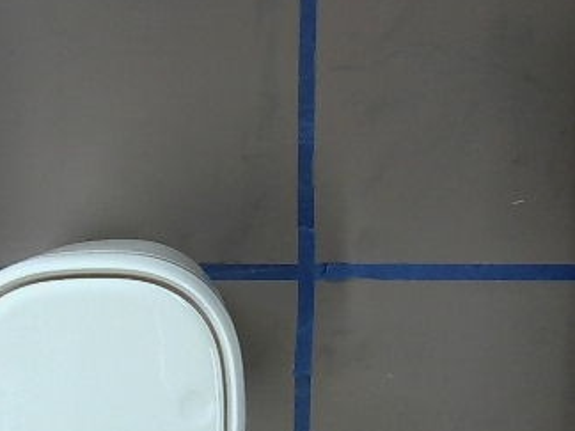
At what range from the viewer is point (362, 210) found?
49.2 centimetres

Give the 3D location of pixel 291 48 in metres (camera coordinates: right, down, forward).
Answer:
(0.002, -0.095, 0.482)

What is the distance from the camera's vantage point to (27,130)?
1.533ft

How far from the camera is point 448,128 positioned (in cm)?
49.5

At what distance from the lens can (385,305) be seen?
1.631 feet

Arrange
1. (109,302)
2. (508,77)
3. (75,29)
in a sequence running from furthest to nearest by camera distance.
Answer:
1. (508,77)
2. (75,29)
3. (109,302)

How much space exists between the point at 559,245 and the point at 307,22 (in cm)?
19.8

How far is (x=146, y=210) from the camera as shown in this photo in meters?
0.478

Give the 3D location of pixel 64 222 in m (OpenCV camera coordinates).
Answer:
(-0.130, 0.004, 0.473)

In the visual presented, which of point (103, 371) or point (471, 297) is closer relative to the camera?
point (103, 371)

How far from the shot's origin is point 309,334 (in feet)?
1.617

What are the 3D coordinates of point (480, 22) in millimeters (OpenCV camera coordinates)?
(109, -110, 493)

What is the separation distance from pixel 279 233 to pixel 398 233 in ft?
0.230

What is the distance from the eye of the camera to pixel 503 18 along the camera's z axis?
0.494 meters

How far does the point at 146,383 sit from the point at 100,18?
0.730 ft

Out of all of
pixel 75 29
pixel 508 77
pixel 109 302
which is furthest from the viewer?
pixel 508 77

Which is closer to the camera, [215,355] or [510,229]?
[215,355]

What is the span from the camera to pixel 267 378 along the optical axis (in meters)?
0.492

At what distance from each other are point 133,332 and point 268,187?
0.519ft

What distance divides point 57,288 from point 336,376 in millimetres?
207

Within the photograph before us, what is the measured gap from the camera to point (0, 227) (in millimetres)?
469

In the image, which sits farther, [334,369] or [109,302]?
[334,369]

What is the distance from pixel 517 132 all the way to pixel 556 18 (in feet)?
0.221
